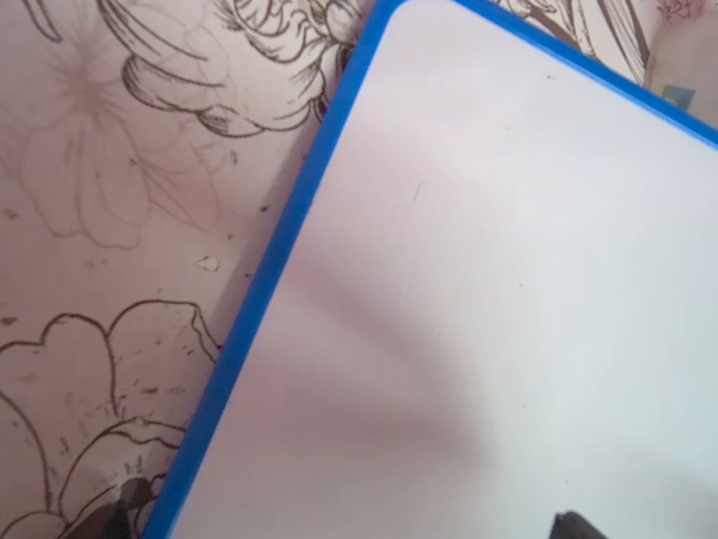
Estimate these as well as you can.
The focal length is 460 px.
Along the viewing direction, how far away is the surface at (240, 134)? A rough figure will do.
Somewhere near 11 cm.
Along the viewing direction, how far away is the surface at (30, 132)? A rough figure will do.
Somewhere near 8 cm.
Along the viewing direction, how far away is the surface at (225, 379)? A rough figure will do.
Somewhere near 11 cm.
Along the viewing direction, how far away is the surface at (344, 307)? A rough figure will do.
Somewhere near 12 cm.
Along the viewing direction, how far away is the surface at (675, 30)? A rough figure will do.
Somewhere near 24 cm.
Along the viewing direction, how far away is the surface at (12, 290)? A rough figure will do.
Somewhere near 8 cm.
